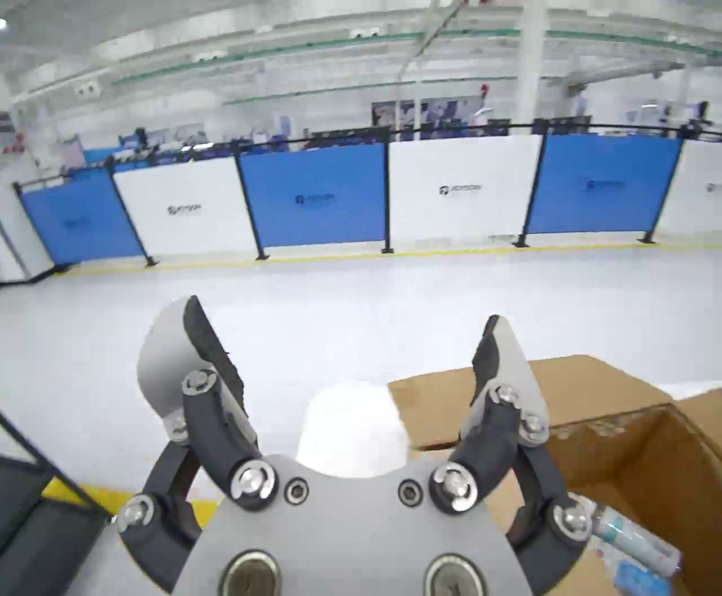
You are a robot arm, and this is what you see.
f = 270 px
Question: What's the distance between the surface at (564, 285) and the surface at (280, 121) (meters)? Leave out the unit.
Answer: 6.12

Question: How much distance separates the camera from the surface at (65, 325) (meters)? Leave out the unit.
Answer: 2.04

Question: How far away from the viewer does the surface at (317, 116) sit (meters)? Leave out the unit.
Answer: 5.67

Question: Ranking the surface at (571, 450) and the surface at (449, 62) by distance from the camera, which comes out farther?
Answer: surface at (449, 62)

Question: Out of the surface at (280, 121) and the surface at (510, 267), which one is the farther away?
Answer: surface at (280, 121)

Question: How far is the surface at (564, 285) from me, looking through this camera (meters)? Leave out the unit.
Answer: 2.15

